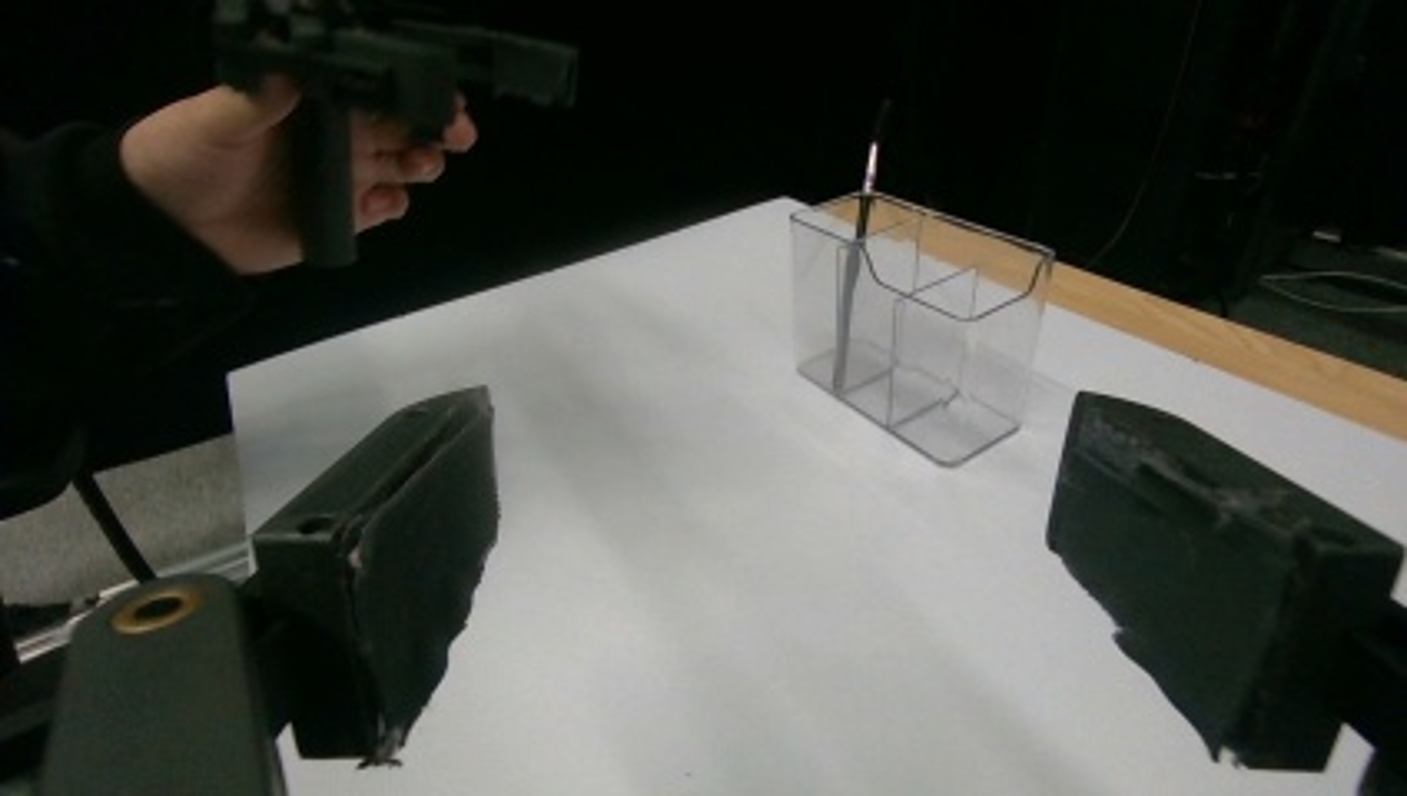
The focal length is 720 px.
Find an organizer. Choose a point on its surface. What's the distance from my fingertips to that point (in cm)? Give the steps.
Where the fingertips would meet: at (759, 439), depth ≈ 11.2 cm
Organizer: at (940, 280), depth ≈ 38.5 cm
Forward = object depth − fingertip depth = 38.5 − 11.2 = 27.3 cm
Right of the fingertips ≈ 11.8 cm
Down from the fingertips ≈ -6.9 cm
Total distance = √(forward² + right² + down²) = √(27.3² + 11.8² + (-6.9)²) = 30.5 cm
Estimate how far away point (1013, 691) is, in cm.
26.2
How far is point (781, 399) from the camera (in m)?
0.430
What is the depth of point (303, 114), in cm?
29.7
